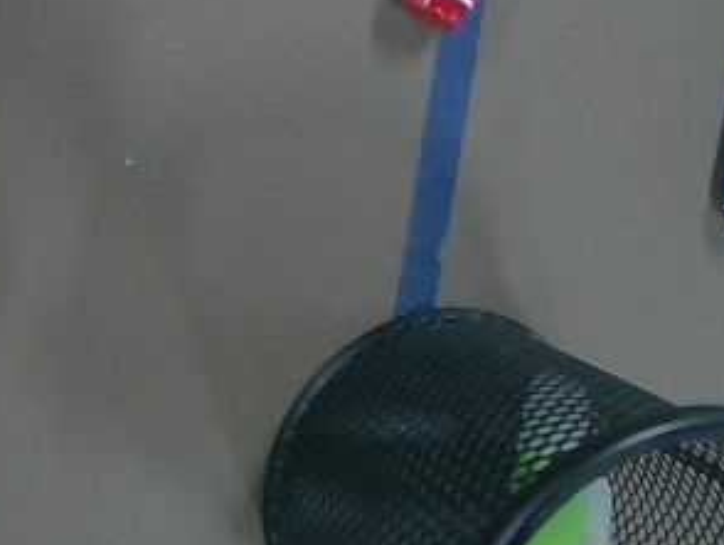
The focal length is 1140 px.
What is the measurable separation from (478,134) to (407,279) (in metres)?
0.04

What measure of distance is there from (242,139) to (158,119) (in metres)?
0.02

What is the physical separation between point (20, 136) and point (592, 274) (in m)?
0.13

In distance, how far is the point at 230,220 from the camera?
0.799 ft

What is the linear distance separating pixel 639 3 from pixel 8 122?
145 mm

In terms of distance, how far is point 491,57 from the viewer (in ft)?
0.84

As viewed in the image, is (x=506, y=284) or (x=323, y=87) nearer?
(x=323, y=87)

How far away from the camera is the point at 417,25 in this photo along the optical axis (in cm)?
24.9

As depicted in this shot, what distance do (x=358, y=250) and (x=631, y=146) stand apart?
0.07 m

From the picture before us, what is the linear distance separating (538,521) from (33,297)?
0.371ft

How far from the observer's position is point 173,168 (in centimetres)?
23.8

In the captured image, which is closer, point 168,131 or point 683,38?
point 168,131

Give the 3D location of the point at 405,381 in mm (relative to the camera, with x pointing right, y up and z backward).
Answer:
(9, -22, -235)

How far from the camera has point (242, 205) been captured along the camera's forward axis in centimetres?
24.4

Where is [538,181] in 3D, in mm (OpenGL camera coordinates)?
(41, 21, -266)

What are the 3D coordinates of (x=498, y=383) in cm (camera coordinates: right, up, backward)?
(2.6, -2.1, -22.0)

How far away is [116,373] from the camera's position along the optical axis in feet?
0.79

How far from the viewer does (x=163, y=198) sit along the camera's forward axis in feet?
0.78

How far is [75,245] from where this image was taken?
234mm

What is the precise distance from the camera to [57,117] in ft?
0.75
